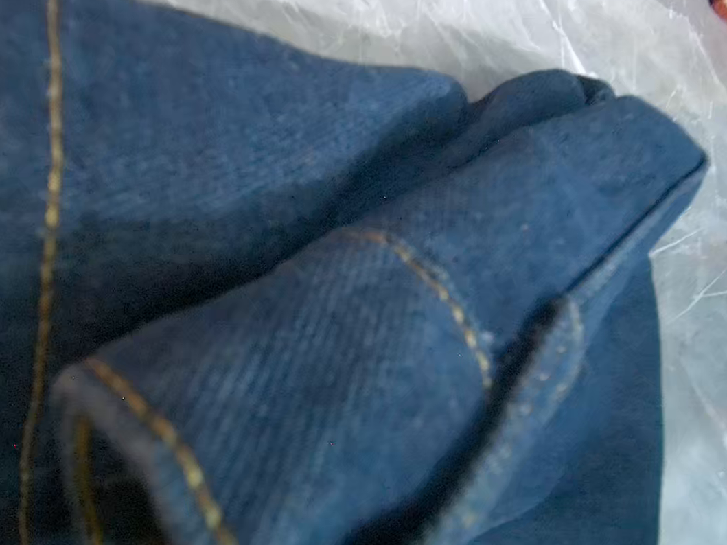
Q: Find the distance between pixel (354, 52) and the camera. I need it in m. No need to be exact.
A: roughly 0.14 metres
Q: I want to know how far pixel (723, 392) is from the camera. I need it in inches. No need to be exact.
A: roughly 13 inches
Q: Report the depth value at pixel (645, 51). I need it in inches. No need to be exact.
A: roughly 11 inches
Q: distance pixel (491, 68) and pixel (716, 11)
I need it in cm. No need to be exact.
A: roughly 25 centimetres
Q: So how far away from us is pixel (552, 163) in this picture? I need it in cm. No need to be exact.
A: roughly 11 centimetres
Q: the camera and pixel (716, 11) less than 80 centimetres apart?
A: yes
